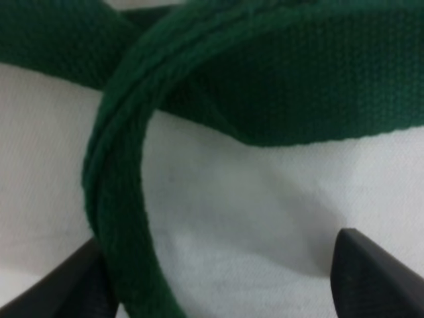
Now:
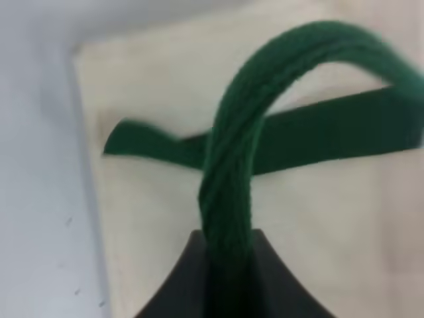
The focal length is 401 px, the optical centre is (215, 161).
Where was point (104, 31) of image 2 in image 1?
out of view
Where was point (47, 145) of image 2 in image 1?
out of view
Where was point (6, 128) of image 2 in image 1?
out of view
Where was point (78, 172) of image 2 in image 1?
out of view
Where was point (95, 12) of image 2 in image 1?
out of view
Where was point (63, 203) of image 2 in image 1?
out of view
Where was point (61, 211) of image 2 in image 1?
out of view
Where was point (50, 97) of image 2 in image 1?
out of view
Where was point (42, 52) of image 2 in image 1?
out of view
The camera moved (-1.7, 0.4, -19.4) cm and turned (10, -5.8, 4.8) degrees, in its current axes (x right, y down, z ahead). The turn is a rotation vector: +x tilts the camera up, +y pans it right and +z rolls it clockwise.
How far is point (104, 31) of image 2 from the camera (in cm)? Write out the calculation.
Same point in image 1: out of view, so can't triangulate
Depth ~ 29.2 cm
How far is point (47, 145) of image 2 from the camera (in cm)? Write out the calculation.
Same point in image 1: out of view, so can't triangulate
Depth ~ 30.5 cm
